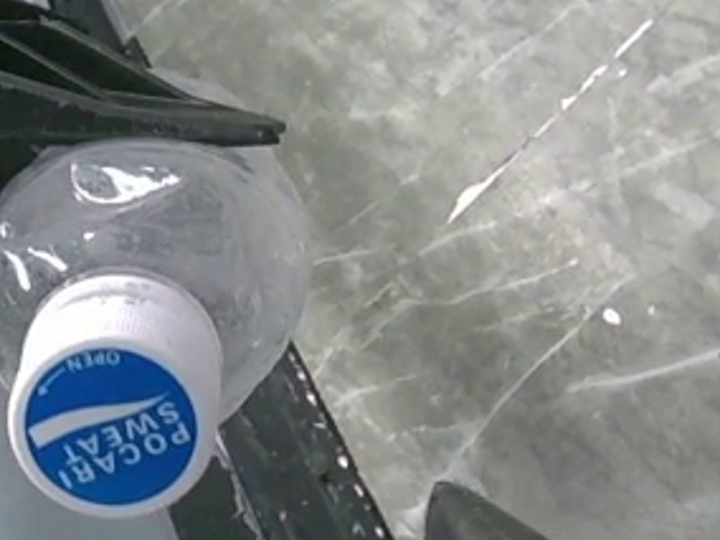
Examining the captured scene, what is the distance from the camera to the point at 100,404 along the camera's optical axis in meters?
0.13

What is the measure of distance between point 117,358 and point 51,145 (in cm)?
10.7

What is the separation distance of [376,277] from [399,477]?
95 mm

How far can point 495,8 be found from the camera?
467 millimetres

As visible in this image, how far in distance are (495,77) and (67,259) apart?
31.9cm

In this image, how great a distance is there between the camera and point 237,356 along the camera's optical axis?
6.78 inches

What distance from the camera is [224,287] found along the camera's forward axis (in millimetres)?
171

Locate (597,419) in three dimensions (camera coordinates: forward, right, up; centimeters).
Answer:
(39.5, 8.9, -5.8)

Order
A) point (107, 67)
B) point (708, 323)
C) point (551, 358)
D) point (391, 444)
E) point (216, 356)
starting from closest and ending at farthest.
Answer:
point (216, 356)
point (107, 67)
point (708, 323)
point (551, 358)
point (391, 444)

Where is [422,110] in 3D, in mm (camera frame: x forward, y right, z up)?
(482, 27, 73)

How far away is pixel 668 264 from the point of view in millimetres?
392

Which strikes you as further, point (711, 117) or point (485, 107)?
point (485, 107)

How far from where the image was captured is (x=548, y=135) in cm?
43.6

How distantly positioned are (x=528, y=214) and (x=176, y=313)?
1.001ft

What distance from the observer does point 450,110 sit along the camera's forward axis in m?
0.47

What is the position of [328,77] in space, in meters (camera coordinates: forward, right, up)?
(0.525, -0.018, 0.097)

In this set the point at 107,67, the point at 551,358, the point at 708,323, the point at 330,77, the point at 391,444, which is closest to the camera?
the point at 107,67

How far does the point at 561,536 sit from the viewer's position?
393 millimetres

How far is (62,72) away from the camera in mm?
240

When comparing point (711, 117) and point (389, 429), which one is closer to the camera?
point (711, 117)

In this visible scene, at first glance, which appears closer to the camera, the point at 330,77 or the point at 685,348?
the point at 685,348

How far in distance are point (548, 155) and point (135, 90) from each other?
8.80 inches
